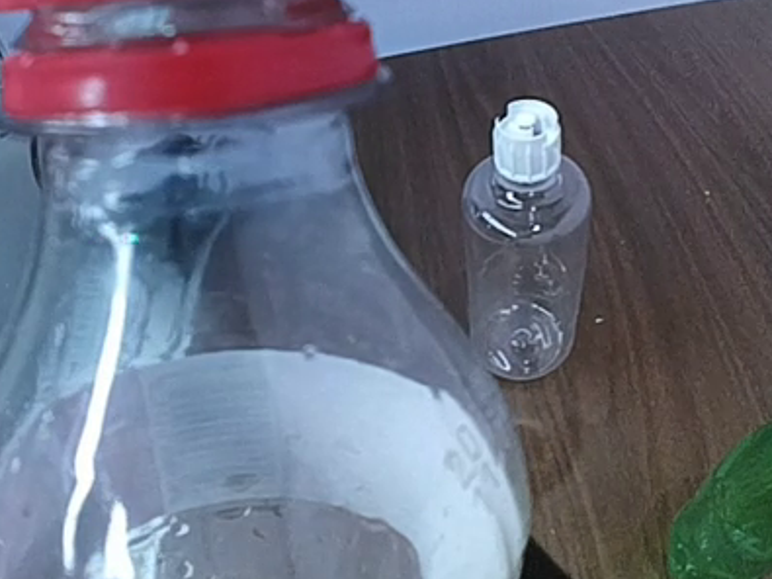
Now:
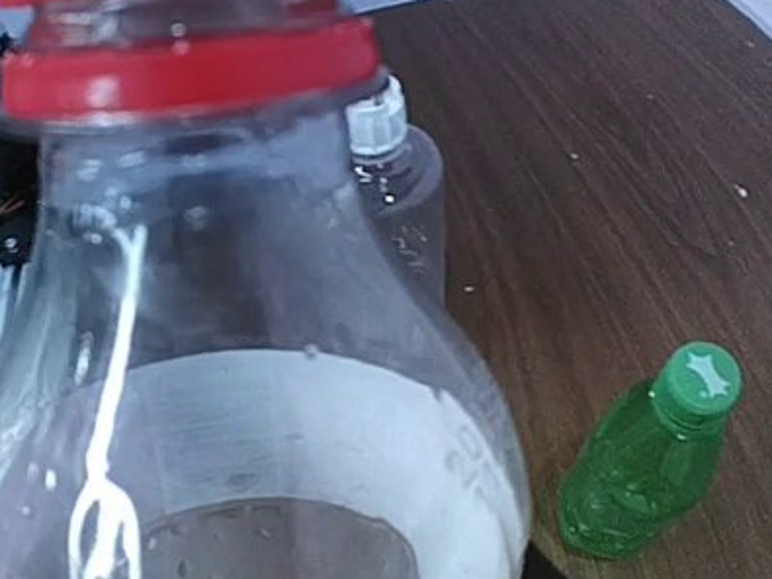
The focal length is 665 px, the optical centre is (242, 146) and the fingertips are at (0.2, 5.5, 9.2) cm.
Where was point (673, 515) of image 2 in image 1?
out of view
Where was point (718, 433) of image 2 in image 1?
out of view
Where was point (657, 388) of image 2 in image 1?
out of view
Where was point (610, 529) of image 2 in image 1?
[717, 570]
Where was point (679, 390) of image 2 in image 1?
out of view
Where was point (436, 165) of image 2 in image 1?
[585, 196]
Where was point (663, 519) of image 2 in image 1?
out of view
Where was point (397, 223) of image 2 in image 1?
[540, 252]
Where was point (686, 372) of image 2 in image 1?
out of view
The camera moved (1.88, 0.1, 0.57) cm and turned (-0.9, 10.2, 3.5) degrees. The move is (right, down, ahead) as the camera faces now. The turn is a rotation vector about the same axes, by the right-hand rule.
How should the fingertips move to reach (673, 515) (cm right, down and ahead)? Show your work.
Same point in image 1: out of view, so can't triangulate
Depth by eye ≈ 20.1 cm
Right of the camera ≈ 17.5 cm
Down from the camera ≈ 15.0 cm
From the fingertips = (right, down, depth) − fingertips = (17.5, 15.0, 20.1) − (0.2, 5.5, 9.2) = (17.3, 9.5, 10.9) cm
Would the fingertips close on that exact spot? no
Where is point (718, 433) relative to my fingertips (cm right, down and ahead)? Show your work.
Same point in image 1: out of view, so can't triangulate
Depth by eye ≈ 18.4 cm
Right of the camera ≈ 17.5 cm
Down from the camera ≈ 10.5 cm
From the fingertips = (right, down, depth) − fingertips = (17.5, 10.5, 18.4) − (0.2, 5.5, 9.2) = (17.3, 5.0, 9.2) cm
Would the fingertips close on that exact spot? no
